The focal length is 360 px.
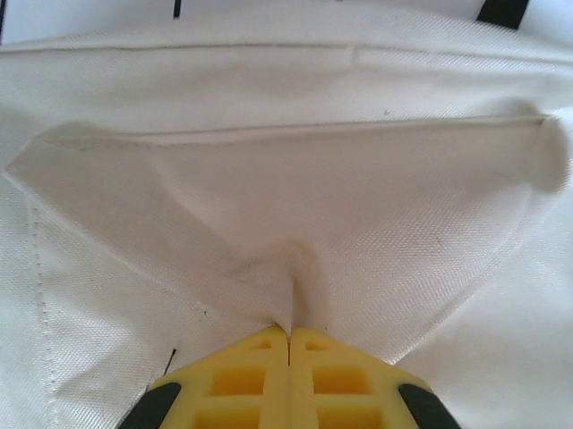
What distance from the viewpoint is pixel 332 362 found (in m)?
0.073

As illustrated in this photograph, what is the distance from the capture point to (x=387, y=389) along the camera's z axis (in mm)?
63

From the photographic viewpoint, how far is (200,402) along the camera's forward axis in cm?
5.9

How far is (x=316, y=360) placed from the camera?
0.073 meters

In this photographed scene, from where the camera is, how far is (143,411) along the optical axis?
0.057 metres

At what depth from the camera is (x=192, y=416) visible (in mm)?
57

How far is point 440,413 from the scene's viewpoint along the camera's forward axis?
0.184ft

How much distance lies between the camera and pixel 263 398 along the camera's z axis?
60mm
